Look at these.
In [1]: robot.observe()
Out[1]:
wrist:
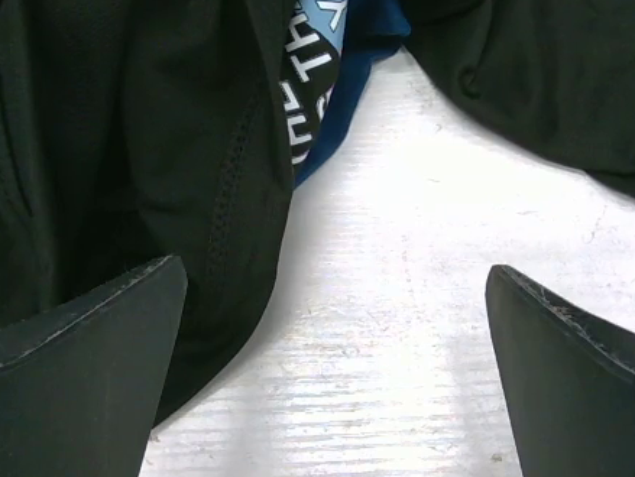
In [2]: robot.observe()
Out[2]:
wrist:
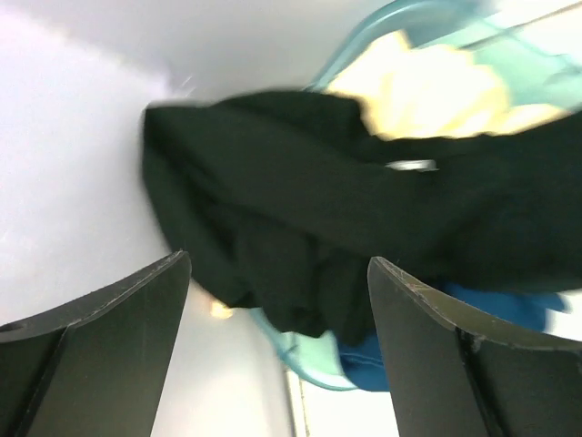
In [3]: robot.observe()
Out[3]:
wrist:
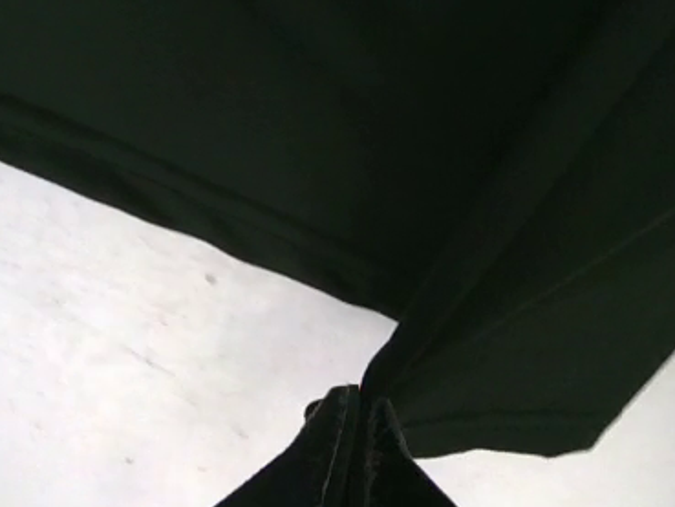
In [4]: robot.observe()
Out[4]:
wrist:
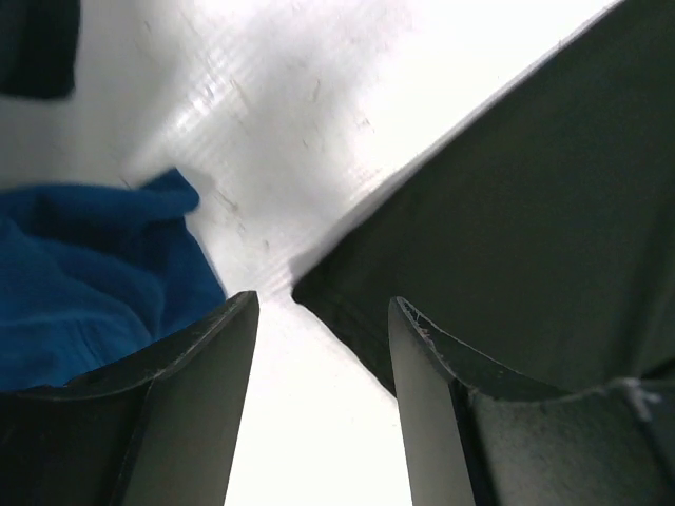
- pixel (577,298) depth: 22.2 cm
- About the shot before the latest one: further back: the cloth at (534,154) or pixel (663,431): pixel (663,431)
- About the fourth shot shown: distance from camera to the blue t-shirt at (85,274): 12.5 cm
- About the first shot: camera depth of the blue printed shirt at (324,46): 18.0 cm
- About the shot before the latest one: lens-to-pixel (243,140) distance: 18.2 cm
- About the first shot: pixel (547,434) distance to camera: 10.2 cm
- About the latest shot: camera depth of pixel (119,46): 15.2 cm
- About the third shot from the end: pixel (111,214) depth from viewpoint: 32.3 cm
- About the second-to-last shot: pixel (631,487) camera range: 24.7 cm
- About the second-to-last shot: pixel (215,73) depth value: 17.2 cm
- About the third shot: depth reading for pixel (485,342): 19.5 cm
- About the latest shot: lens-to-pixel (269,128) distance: 17.0 cm
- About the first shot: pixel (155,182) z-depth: 16.5 cm
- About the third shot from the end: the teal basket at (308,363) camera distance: 36.0 cm
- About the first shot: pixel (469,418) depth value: 18.4 cm
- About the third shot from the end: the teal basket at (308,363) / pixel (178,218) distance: 19.3 cm
